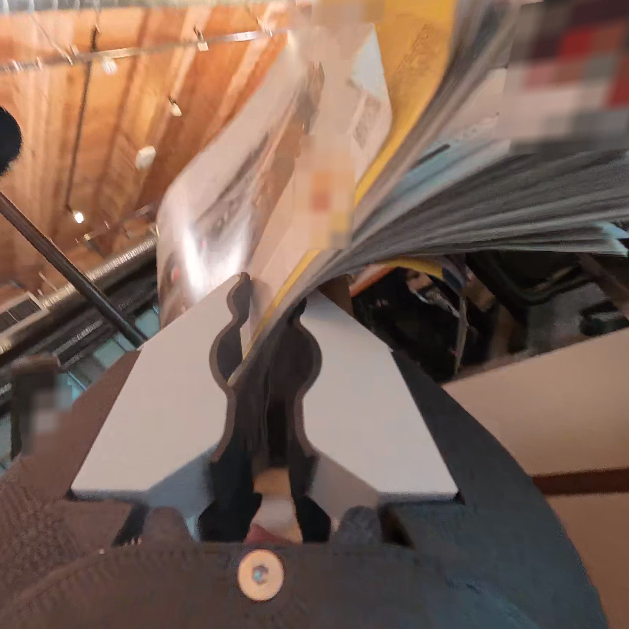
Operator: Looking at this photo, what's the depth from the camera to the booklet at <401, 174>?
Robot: roughly 0.096 metres
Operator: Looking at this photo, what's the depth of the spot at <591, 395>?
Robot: roughly 0.363 metres
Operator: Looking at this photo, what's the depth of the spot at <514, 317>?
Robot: roughly 1.868 metres
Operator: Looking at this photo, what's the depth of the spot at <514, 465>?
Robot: roughly 0.074 metres
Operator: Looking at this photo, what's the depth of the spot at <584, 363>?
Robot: roughly 0.398 metres
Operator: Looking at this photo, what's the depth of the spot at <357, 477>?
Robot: roughly 0.067 metres
